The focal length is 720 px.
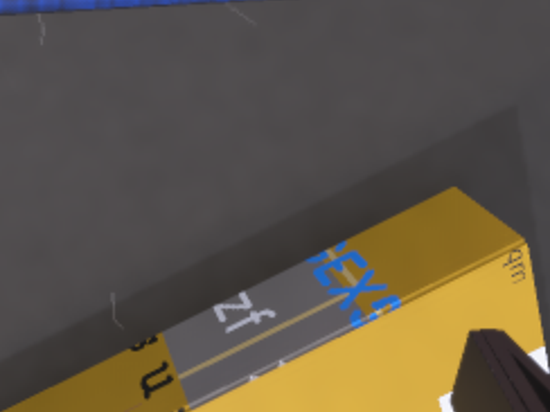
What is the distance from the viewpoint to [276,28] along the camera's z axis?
0.15 metres

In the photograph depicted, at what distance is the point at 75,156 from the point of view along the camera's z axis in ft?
0.47

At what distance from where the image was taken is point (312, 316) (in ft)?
0.53

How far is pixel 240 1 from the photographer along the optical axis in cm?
14.4

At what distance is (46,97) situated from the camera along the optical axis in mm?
137

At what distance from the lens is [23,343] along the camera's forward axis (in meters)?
0.16

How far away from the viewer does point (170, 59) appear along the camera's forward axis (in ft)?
0.47

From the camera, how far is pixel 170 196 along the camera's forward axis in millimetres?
157
